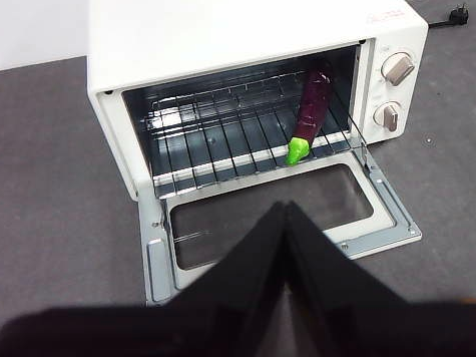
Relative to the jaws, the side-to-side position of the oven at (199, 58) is 8.5 centimeters to the left.
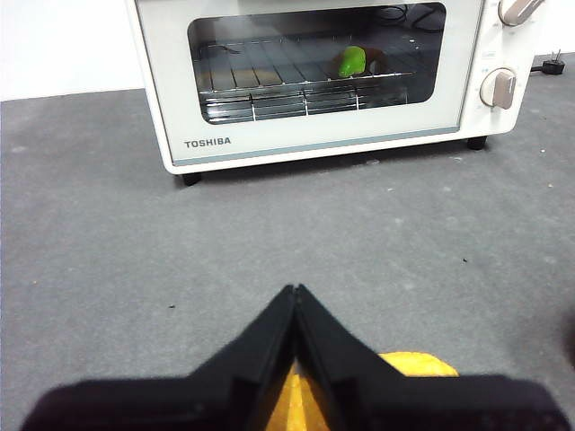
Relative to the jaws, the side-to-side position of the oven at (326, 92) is 2.9 centimeters to the right.
